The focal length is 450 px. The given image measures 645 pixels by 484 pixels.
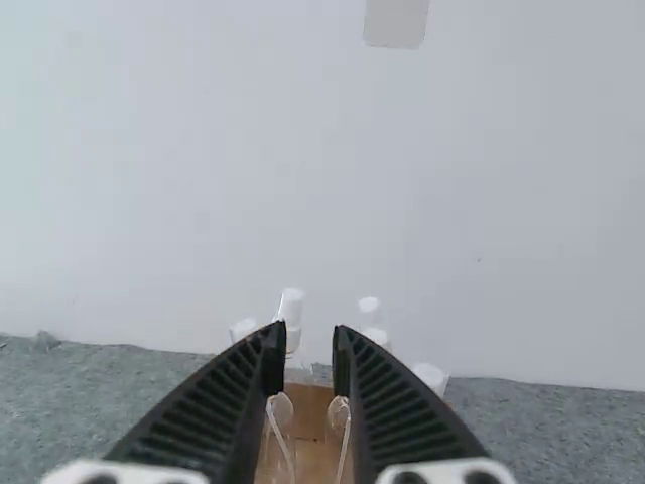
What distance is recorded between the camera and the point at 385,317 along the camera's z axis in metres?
0.497

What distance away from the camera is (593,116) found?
1.369ft

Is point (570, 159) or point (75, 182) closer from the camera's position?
point (570, 159)

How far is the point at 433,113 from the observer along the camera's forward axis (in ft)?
1.442

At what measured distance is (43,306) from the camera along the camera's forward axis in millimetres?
566

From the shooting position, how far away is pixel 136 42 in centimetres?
47.1

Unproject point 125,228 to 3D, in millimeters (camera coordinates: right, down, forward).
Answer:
(-238, -16, 526)

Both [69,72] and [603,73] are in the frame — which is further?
[69,72]

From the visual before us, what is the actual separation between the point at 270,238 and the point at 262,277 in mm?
47

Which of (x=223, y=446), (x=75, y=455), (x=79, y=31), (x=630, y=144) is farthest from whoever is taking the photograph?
(x=79, y=31)

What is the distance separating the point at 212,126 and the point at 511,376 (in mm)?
417

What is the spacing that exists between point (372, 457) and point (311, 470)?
0.304 m

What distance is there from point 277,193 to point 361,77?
0.476 ft

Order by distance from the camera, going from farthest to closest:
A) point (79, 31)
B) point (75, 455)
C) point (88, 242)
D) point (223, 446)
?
point (88, 242) → point (79, 31) → point (75, 455) → point (223, 446)

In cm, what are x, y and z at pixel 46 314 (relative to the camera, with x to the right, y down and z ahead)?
(-35.5, 8.9, 56.8)

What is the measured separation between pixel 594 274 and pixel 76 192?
0.567 meters

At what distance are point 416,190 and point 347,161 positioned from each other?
0.251ft

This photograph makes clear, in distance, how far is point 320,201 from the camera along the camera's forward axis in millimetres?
480

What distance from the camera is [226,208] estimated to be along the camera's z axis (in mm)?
500

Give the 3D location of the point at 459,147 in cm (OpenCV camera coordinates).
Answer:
(12.4, -9.2, 44.3)

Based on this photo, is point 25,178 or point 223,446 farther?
point 25,178

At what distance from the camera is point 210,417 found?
0.089 meters

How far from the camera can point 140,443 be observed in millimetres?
81
